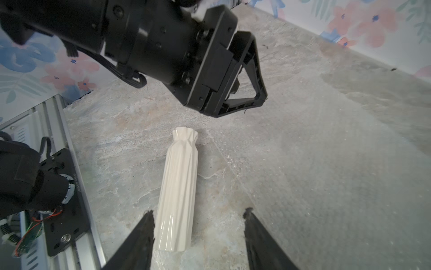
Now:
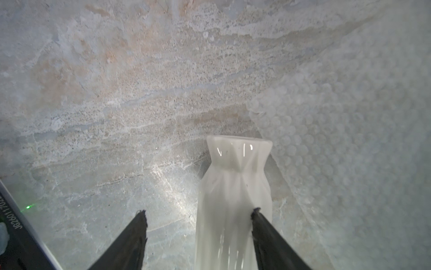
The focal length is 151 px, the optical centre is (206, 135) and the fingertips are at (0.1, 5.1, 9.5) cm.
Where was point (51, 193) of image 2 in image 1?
[104, 171]
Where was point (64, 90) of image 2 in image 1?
[126, 125]
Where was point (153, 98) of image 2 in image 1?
[165, 127]
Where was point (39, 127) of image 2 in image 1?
[109, 140]
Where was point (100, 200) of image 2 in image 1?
[129, 174]
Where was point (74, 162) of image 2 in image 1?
[121, 155]
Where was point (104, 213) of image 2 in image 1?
[129, 181]
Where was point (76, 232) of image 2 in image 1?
[110, 193]
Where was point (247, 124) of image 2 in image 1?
[206, 135]
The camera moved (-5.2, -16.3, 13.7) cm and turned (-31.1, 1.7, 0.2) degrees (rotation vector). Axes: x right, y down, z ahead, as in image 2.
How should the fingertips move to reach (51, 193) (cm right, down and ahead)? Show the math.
In image 1: (104, 171)
Lens distortion: small
Corrected for the turn = (104, 171) rotated by (31.1, -1.7, -0.2) degrees = (95, 87)
Disparity in y = 87 - 193 = -106 px
Pixels from centre = 87 - 135 = -48 px
Depth = (focal length × move down - pixels from centre × move ahead) / disparity = (151 × (-16.3) - (-48) × 13.7) / (-106) = (-2461.3 - (-657.6)) / (-106) = -1803.7 / (-106) = 17.0 cm
Right of the camera ≈ -17.4 cm
Down from the camera ≈ 6.1 cm
From the fingertips = (right, down, depth) - fingertips = (-17.4, 6.1, 17.0) - (0.1, 5.1, 9.5) = (-17.5, 1.0, 7.5) cm
Is that point where the fingertips would close? no
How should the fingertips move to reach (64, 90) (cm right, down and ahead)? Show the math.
In image 1: (126, 125)
Lens distortion: small
Corrected for the turn = (126, 125) rotated by (31.1, -1.7, -0.2) degrees = (102, 29)
Disparity in y = 29 - 90 = -61 px
Pixels from centre = 29 - 135 = -106 px
Depth = (focal length × move down - pixels from centre × move ahead) / disparity = (151 × (-16.3) - (-106) × 13.7) / (-61) = (-2461.3 - (-1452.2)) / (-61) = -1009.1 / (-61) = 16.5 cm
Right of the camera ≈ -15.5 cm
Down from the camera ≈ -4.6 cm
From the fingertips = (right, down, depth) - fingertips = (-15.5, -4.6, 16.5) - (0.1, 5.1, 9.5) = (-15.6, -9.7, 7.0) cm
Is that point where the fingertips would close? no
